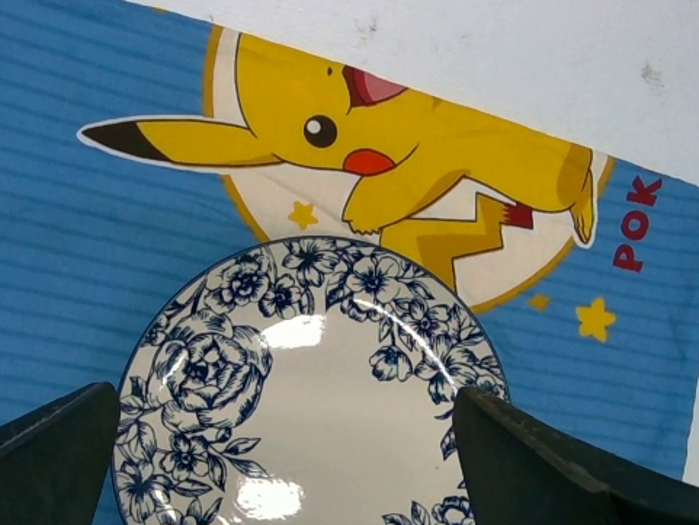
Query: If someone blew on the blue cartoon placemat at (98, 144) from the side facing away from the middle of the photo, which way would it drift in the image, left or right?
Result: Right.
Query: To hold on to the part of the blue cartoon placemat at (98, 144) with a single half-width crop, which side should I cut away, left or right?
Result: Right.
